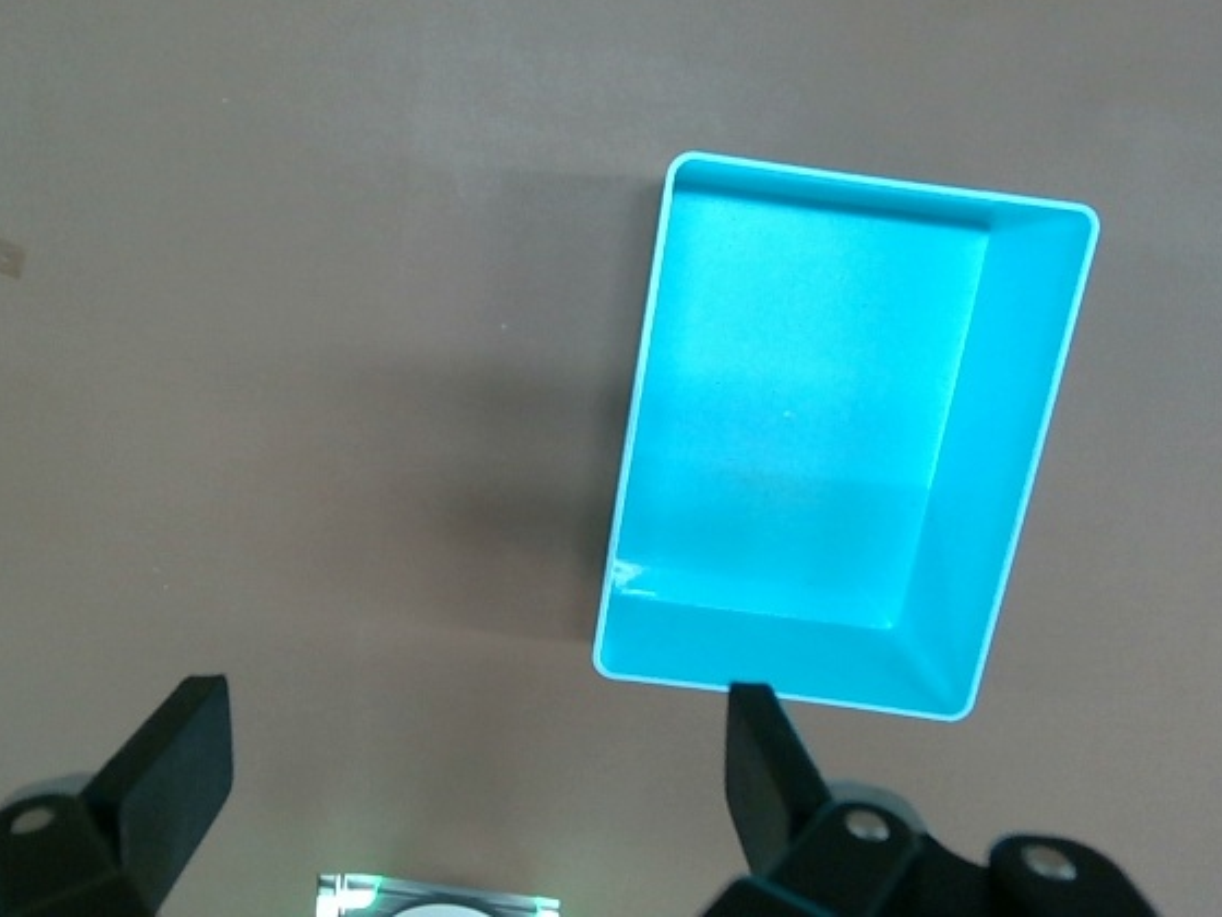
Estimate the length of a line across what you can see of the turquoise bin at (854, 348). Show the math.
True span ≈ 25.2 cm
Edges: (632, 408), (1036, 470)
Span in pixels = √((1036 - 632)² + (470 - 408)²) = 409 px
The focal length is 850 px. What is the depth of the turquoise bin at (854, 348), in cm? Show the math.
Distance from the camera = focal length × true span / span in pixels = 850 × 25.2 / 409 = 52.4 cm
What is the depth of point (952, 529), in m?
0.569
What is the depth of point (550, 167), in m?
0.561
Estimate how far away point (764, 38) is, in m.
0.540
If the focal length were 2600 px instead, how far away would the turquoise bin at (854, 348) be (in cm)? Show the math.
Distance from the camera = focal length × true span / span in pixels = 2600 × 25.2 / 409 = 160.2 cm
